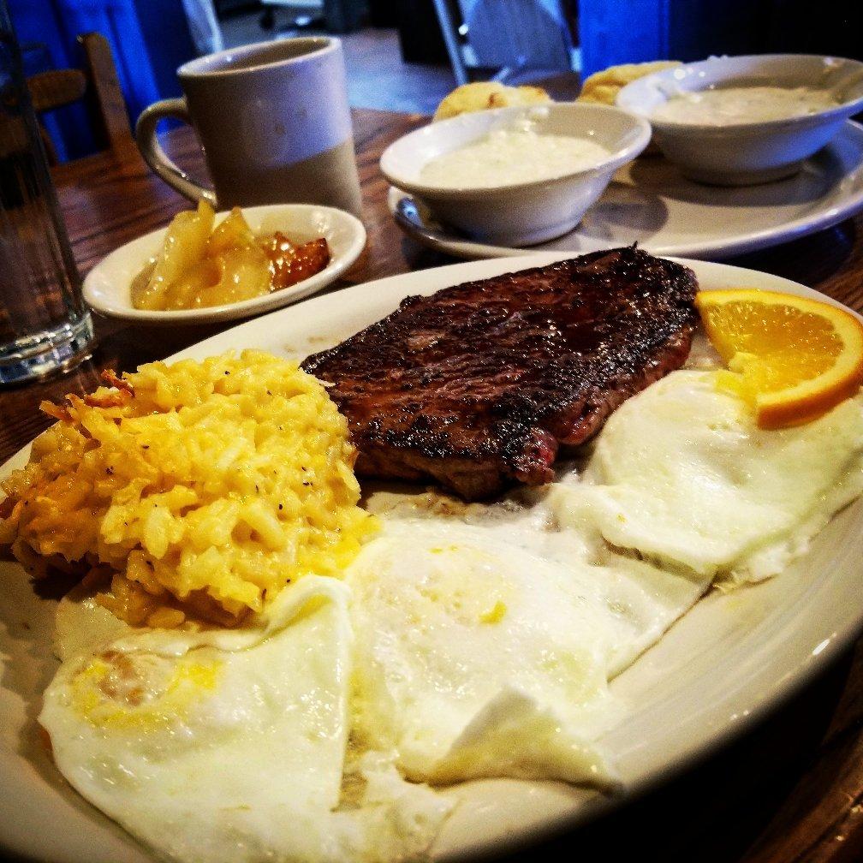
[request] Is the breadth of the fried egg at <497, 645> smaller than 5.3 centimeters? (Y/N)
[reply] N
